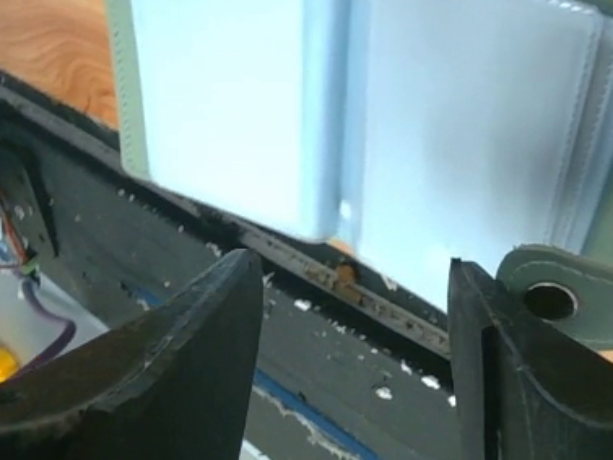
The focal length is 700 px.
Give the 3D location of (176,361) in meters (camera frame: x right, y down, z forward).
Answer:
(-0.016, 0.016, 0.091)

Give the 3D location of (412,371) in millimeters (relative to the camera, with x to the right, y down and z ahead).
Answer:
(35, 46, 231)

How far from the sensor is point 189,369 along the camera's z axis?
9.5 cm

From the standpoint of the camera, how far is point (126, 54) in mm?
208

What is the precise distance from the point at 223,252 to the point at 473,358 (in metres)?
0.197

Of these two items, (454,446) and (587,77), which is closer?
(587,77)

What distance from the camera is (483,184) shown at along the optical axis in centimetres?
15.3

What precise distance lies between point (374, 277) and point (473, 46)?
11.6cm

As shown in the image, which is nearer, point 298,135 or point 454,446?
point 298,135

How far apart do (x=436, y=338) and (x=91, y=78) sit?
0.591ft

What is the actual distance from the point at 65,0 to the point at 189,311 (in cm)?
21.5

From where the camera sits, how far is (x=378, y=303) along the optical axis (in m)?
0.242

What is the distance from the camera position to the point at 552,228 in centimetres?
14.6

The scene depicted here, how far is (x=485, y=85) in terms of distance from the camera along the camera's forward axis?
0.456 ft

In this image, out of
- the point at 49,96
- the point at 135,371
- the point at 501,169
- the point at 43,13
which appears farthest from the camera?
the point at 49,96

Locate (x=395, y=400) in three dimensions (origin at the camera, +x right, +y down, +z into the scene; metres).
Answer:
(0.032, 0.059, 0.246)

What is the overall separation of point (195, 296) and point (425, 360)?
5.08 inches

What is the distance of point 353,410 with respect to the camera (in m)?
0.271

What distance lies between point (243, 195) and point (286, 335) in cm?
8.8

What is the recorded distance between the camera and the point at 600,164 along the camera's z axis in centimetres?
13.1

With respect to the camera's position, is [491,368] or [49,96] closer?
[491,368]

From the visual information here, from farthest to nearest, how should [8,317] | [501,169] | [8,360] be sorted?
[8,360] → [8,317] → [501,169]

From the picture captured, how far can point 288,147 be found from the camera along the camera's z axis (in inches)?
7.55
